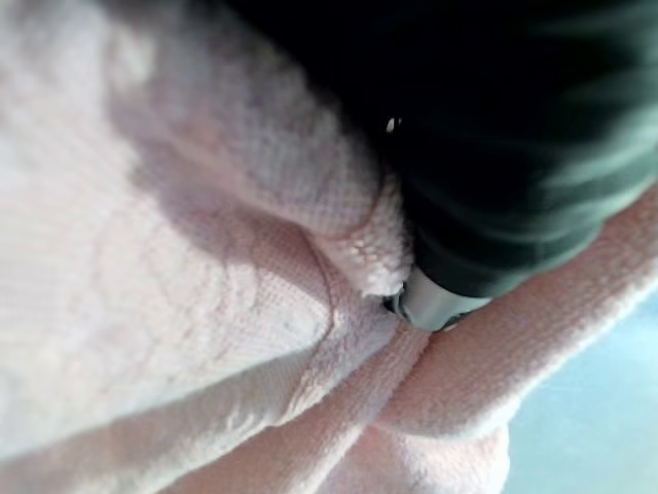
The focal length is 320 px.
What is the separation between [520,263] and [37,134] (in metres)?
0.12

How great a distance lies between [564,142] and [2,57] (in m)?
0.11

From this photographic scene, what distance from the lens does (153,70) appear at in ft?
0.22

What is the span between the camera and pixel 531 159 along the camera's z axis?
0.06 meters

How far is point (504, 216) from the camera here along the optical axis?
0.246 feet

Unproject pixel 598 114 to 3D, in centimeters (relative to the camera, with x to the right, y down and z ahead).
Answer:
(4.6, -2.6, 5.6)

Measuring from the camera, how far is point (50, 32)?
2.46 inches

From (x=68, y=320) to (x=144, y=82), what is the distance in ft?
0.23

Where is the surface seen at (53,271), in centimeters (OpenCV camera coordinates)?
(-7.4, 0.2, 8.6)

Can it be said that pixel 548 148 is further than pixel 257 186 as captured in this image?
No

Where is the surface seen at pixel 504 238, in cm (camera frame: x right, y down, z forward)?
(4.1, -0.7, 7.8)

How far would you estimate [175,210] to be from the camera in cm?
9.1

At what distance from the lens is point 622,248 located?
0.281 feet

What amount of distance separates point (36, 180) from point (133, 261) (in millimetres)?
28

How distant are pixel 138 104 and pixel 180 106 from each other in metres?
0.01

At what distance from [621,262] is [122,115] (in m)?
0.13

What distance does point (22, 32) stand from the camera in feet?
0.20

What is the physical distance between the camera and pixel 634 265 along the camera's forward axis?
0.280 feet

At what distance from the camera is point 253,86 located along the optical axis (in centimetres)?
6.5
